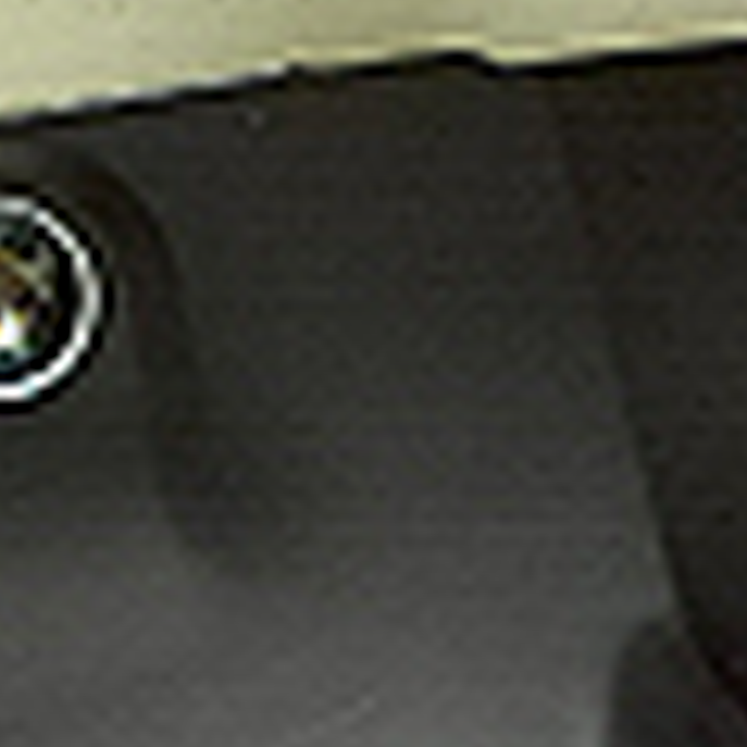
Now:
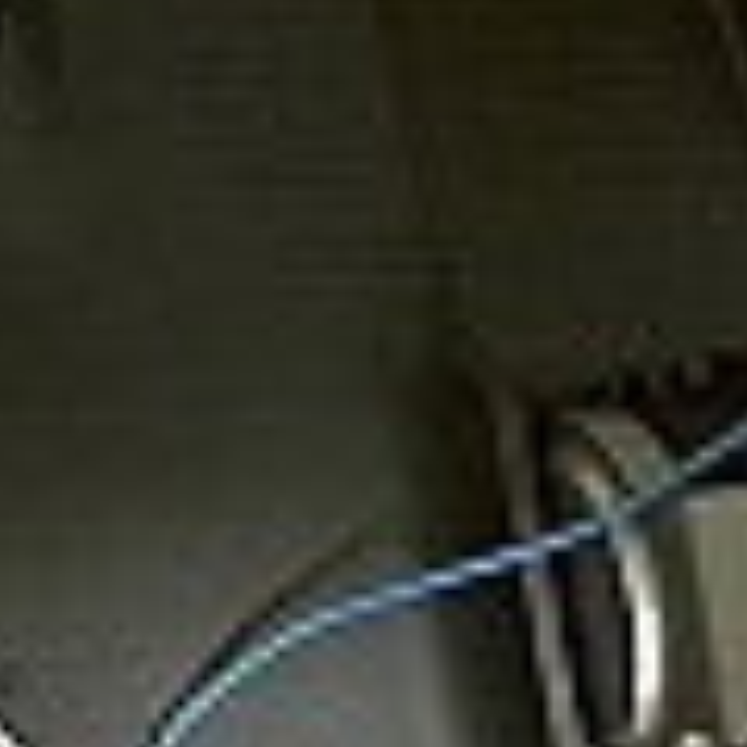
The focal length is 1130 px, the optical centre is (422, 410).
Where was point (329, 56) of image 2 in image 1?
[535, 318]
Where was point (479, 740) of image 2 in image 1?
out of view
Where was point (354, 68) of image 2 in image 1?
[567, 333]
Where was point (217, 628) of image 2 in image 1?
out of view
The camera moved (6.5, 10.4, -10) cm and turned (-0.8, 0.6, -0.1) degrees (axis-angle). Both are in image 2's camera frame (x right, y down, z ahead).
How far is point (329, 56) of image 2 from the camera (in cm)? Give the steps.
In image 1: (535, 318)
Lens distortion: small
With the camera's turn undone = (535, 318) rotated by (0.8, -0.6, 0.1) degrees = (523, 302)
Shift in y = 302 - 56 = 246 px
Pixels from centre = 302 - 410 = -108 px
Depth = (focal length · move down - pixels from centre · move ahead) / shift = (1130 · 10.4 - (-108) · (-10)) / 246 = (11752 - 1080) / 246 = 10672 / 246 = 43.4 cm
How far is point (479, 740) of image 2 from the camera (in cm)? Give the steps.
In image 1: out of view, so can't triangulate
Depth ≈ 39.0 cm
